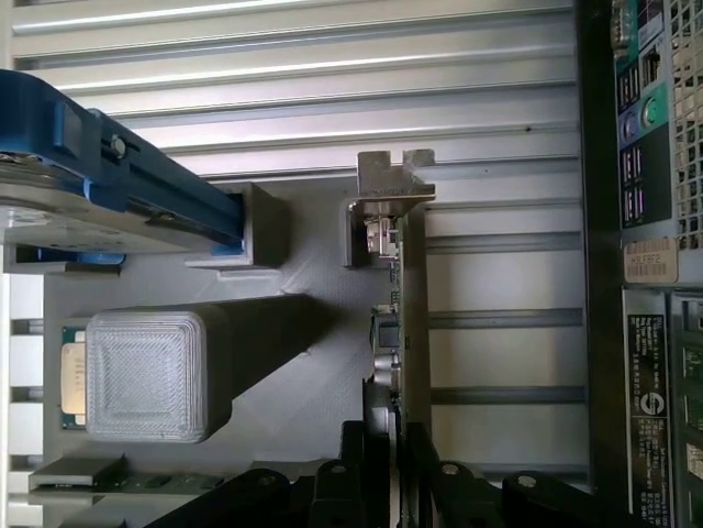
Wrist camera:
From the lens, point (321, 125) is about 0.239 metres away.
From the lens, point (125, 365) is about 0.091 metres away.
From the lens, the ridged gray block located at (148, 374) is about 0.090 metres away.
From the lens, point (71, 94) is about 0.259 metres away.
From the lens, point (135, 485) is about 0.219 metres away.
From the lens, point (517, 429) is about 0.220 metres away.
